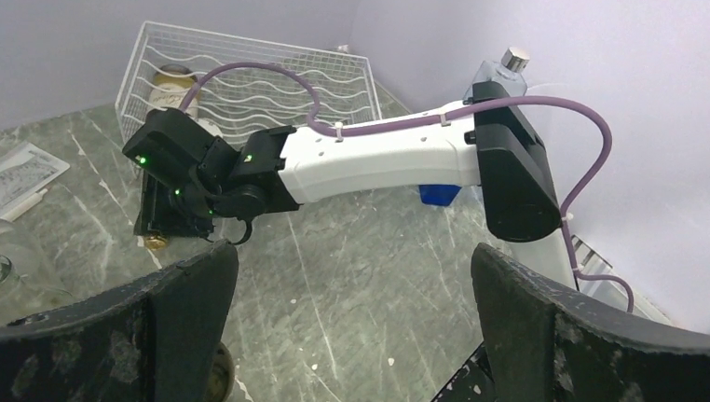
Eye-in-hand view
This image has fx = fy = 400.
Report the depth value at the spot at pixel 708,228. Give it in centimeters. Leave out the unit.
62.6
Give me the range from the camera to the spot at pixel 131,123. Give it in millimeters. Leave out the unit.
559
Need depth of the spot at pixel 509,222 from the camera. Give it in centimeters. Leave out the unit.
34.5
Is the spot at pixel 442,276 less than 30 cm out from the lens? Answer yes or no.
no
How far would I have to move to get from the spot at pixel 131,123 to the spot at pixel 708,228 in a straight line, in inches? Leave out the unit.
35.3
